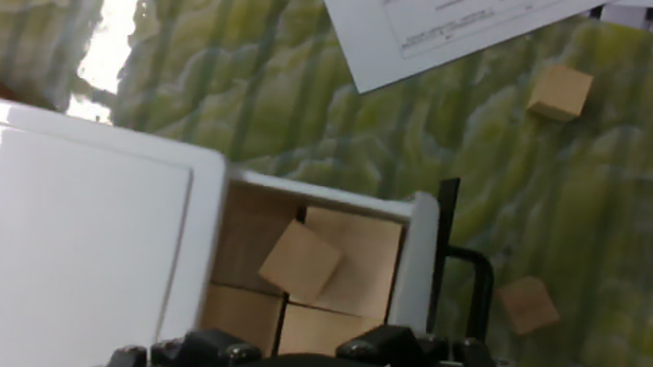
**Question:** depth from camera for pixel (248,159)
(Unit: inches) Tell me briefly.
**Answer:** From the lens, pixel (248,159) is about 18.3 in away.

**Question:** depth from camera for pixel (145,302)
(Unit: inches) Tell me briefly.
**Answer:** From the lens, pixel (145,302) is about 10.1 in away.

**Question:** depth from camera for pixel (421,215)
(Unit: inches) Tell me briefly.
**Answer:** From the lens, pixel (421,215) is about 10.6 in away.

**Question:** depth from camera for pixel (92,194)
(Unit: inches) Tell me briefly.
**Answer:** From the lens, pixel (92,194) is about 10.1 in away.

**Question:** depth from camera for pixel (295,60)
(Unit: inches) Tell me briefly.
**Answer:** From the lens, pixel (295,60) is about 18.5 in away.

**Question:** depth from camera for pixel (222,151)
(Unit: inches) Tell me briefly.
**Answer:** From the lens, pixel (222,151) is about 18.4 in away.

